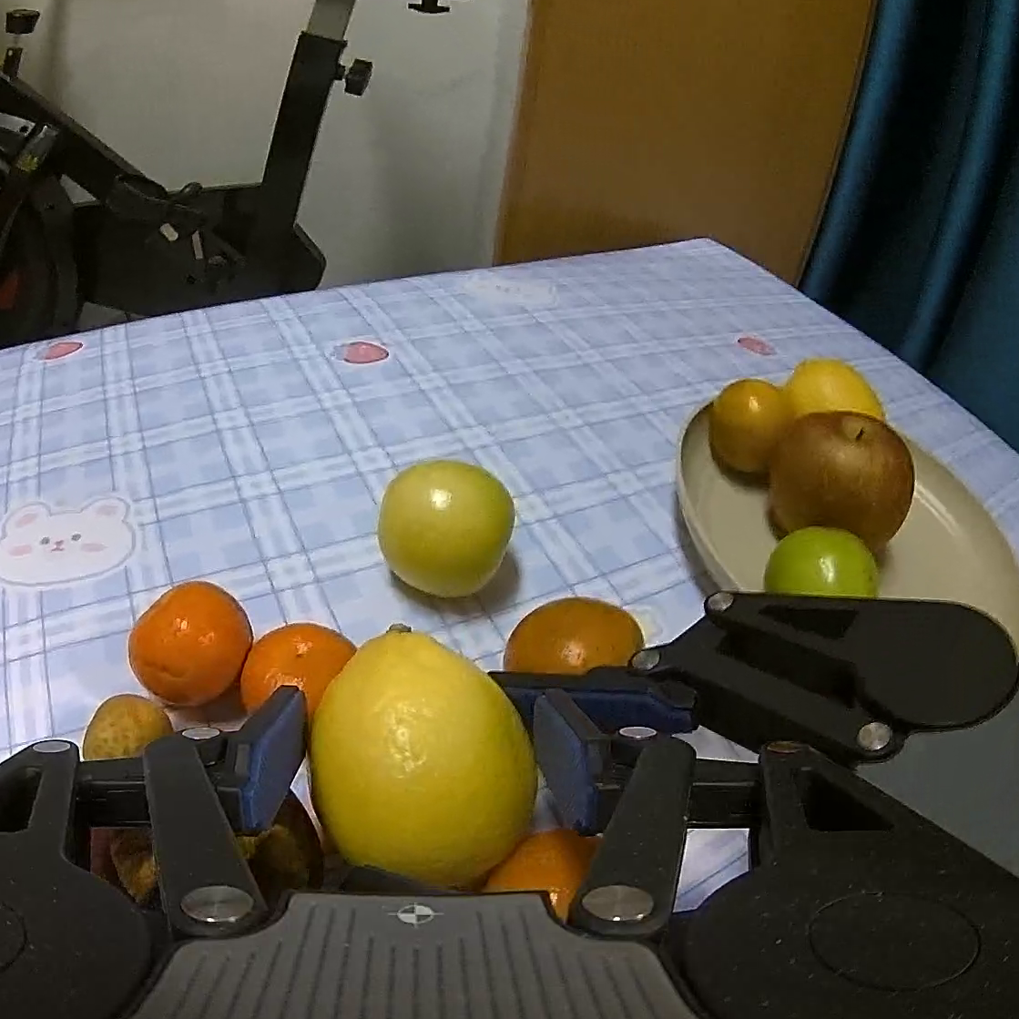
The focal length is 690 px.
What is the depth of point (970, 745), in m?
0.10
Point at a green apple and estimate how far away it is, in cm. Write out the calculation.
Pixel: (446, 526)
Opposite edges: (427, 595), (460, 461)
Span in pixels = sqrt((460 - 427)^2 + (595 - 461)^2) = 138 px
Actual span ≈ 4.3 cm
Distance = focal length * actual span / span in pixels = 690 * 4.3 / 138 = 21.5 cm
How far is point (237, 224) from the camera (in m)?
0.88
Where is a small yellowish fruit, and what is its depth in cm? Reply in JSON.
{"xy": [126, 728], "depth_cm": 15.3}
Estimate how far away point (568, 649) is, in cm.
17.3
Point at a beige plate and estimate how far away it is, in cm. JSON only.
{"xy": [968, 545], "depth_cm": 25.6}
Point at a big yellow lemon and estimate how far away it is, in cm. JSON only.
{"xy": [422, 760], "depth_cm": 12.6}
